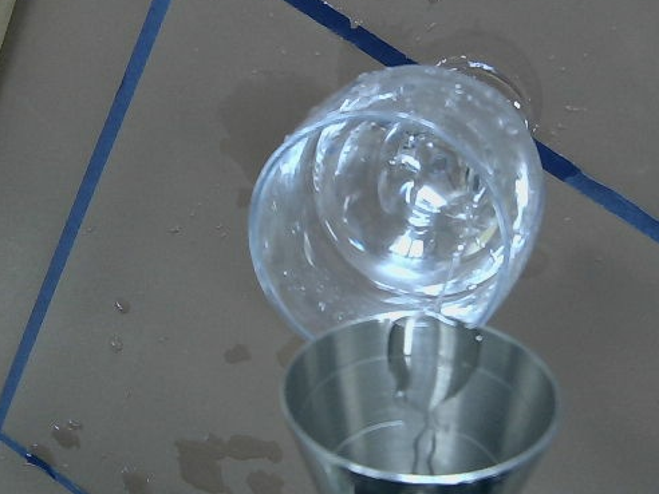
the spot at (299, 358) depth - 21.0 centimeters
nearer item, the spot at (38, 201) vs the spot at (557, 454) - The spot at (557, 454)
nearest to cam (the spot at (275, 376)|the spot at (102, 439)) - The spot at (275, 376)
the spot at (98, 289) range from camera - 42.6 centimeters
real distance the spot at (275, 376) to the spot at (38, 201) - 19.4 centimeters
distance from camera to the spot at (157, 269) - 40.7 centimeters
direct distance the spot at (157, 269)–the spot at (102, 439) - 15.1 centimeters
dist the spot at (557, 454) to the spot at (98, 289) - 31.0 centimeters
